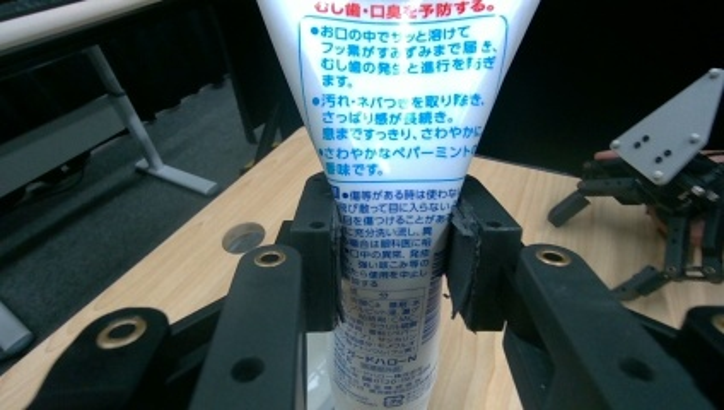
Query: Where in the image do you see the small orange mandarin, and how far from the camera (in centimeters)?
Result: No small orange mandarin in view.
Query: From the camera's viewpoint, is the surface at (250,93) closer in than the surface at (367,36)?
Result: No.
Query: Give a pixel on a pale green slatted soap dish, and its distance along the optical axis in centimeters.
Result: Can't see any pale green slatted soap dish.
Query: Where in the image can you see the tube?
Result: (393,128)
